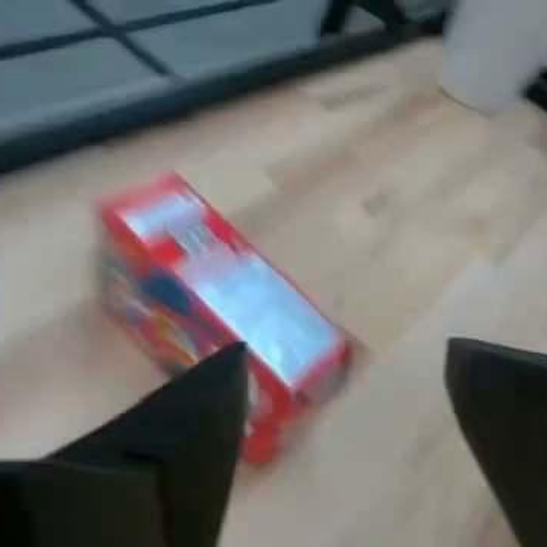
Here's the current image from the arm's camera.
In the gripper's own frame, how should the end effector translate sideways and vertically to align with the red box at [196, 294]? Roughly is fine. Left: 53 mm, down: 20 mm
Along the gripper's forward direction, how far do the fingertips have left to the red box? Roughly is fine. 93 mm
